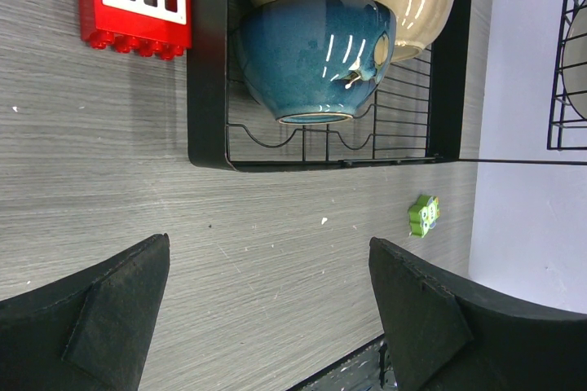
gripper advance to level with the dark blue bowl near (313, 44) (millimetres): 133
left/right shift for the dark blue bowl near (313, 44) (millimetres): 27 right
